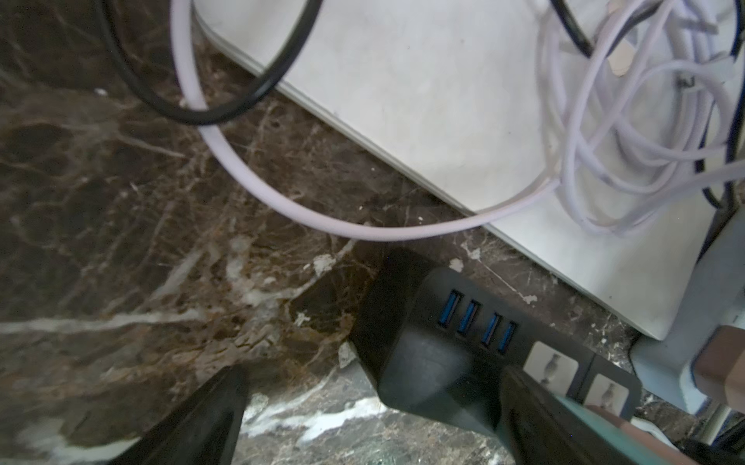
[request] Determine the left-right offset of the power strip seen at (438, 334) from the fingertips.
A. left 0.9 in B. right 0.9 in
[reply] B
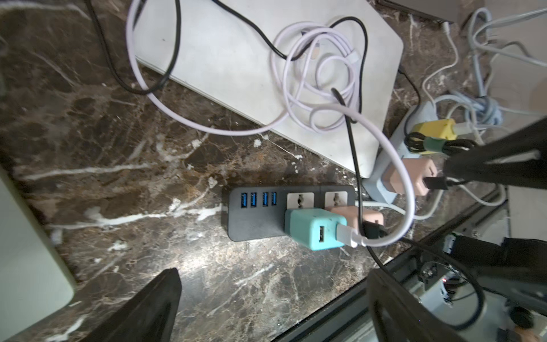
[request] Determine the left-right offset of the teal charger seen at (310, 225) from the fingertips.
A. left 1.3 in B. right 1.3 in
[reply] B
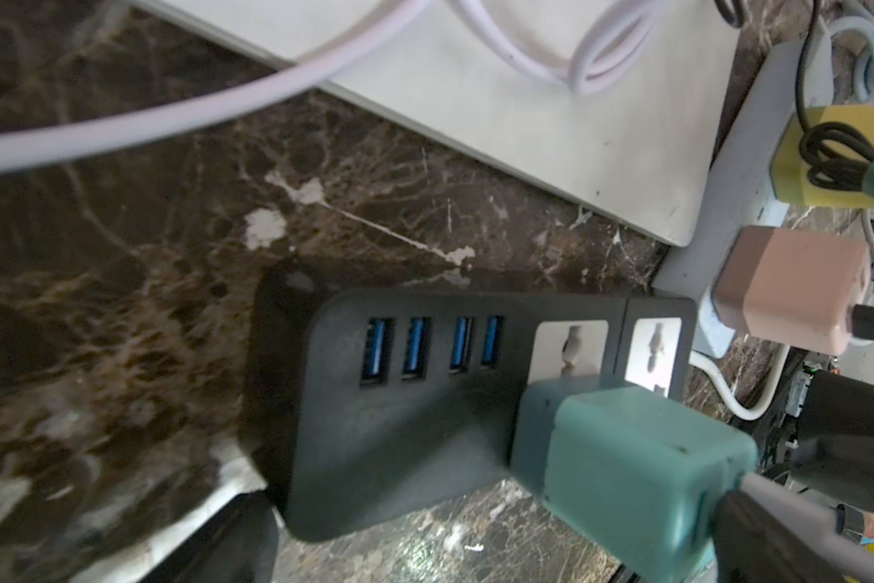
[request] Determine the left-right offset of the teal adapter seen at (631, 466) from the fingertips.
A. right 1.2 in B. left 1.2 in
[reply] A
